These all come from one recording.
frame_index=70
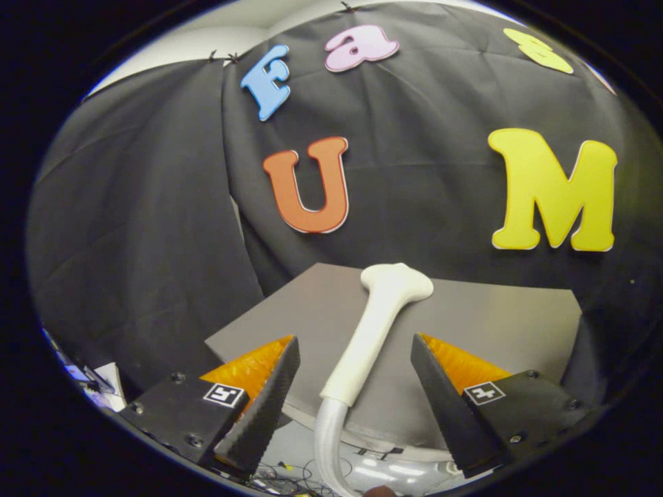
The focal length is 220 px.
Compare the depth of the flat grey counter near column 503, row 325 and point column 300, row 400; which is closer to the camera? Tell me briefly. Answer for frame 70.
Point column 300, row 400 is nearer the lens.
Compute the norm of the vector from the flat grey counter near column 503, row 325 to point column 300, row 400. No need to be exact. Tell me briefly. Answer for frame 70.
Estimated: 225 mm.
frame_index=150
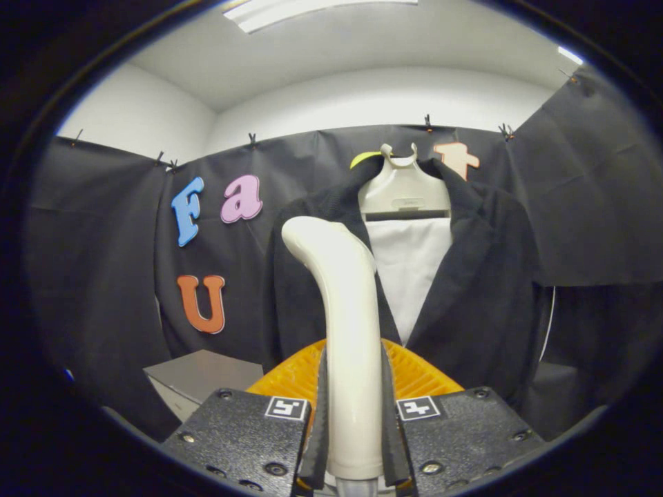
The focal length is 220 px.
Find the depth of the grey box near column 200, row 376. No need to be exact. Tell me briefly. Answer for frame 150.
The camera is 423 mm from the grey box near column 200, row 376.
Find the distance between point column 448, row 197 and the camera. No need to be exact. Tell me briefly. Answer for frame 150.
264 mm or so.
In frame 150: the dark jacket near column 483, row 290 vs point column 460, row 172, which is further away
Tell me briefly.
It's point column 460, row 172.
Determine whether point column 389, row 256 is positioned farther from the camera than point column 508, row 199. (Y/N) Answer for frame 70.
Y
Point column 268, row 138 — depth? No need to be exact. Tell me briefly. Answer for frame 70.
About 573 mm.
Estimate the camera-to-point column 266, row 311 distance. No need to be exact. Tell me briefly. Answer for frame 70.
I'd say 281 mm.
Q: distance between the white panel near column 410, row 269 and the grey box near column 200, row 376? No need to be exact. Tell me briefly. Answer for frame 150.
About 620 mm apart.
